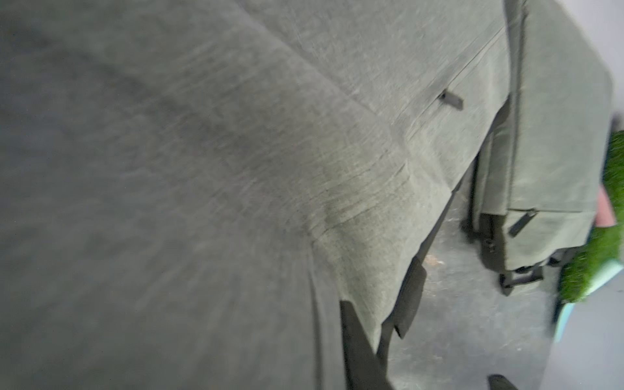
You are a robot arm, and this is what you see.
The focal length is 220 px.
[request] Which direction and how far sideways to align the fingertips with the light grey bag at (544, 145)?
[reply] Right 10.0 inches.
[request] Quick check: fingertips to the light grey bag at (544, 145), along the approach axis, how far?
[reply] 6.8 inches.
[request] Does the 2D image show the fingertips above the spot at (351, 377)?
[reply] Yes.
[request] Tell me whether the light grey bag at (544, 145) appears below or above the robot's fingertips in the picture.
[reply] Above.
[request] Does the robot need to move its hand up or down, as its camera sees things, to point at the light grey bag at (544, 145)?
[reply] Up.
